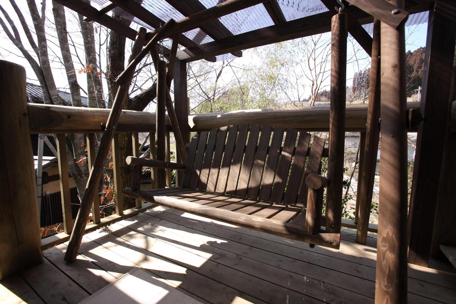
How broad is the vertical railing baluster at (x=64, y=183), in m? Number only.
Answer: 0.06
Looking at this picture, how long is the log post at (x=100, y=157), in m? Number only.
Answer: 1.55
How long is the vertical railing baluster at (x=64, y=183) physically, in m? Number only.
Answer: 0.68
